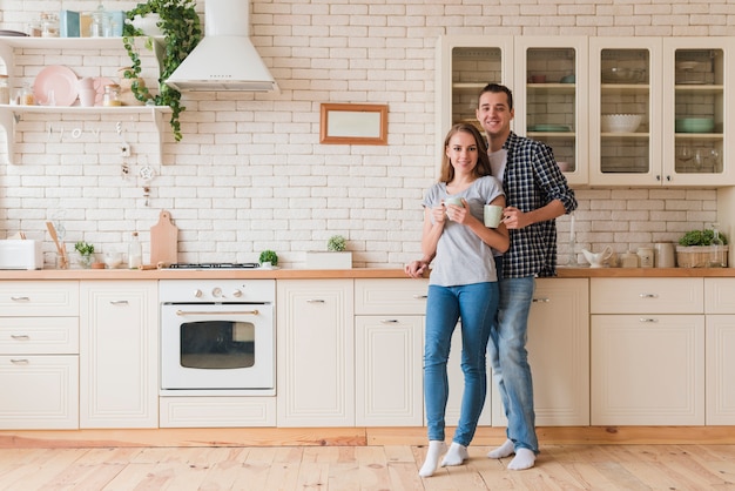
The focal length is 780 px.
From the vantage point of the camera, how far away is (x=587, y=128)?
3.96m

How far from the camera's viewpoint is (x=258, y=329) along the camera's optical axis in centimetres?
366

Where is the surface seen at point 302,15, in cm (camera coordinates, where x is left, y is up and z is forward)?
(36, 126, 425)

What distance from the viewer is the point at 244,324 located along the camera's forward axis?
3670mm

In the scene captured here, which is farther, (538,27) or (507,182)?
(538,27)

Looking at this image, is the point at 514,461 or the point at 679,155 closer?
the point at 514,461

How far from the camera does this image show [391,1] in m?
4.27

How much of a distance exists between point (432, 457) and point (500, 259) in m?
0.90

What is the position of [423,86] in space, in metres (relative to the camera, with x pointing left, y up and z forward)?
(-0.31, 0.87, 4.27)

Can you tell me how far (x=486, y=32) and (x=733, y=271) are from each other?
5.84 ft

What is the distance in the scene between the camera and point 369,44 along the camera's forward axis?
4262 mm

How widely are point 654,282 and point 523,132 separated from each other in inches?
38.6

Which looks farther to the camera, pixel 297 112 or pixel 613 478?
pixel 297 112

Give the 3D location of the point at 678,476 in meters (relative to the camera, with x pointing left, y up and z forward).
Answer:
(-1.29, -0.96, 3.22)

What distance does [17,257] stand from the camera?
12.5 feet

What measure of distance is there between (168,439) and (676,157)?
2.90 m

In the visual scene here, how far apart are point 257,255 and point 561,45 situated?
6.36 feet

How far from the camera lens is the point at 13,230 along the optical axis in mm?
4211

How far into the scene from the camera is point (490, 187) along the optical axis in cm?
329

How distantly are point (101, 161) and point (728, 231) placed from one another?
341 centimetres

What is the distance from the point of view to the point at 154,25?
4043 mm
